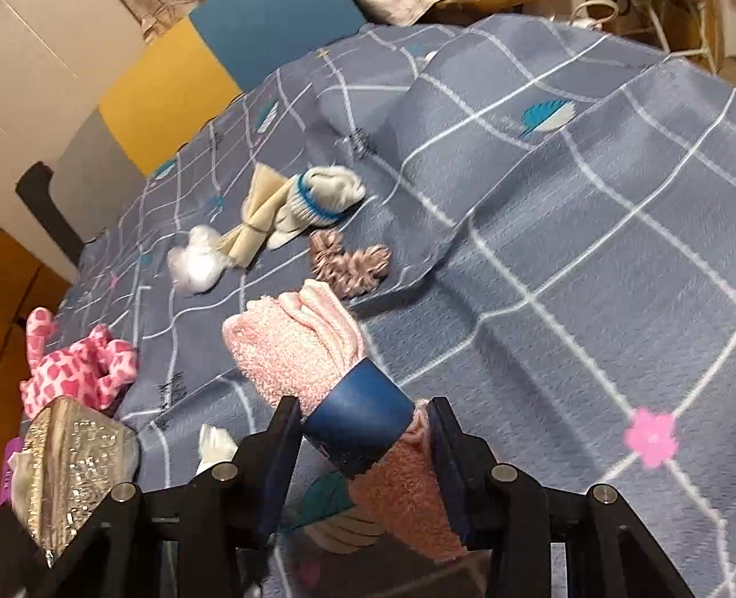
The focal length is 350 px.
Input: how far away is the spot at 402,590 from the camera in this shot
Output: 13cm or so.
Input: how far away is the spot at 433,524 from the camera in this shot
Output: 8cm or so.
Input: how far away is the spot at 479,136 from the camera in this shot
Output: 28cm or so.
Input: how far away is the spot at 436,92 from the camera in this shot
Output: 29cm or so.
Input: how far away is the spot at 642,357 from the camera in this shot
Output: 14cm or so.
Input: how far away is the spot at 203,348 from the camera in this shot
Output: 30cm or so.
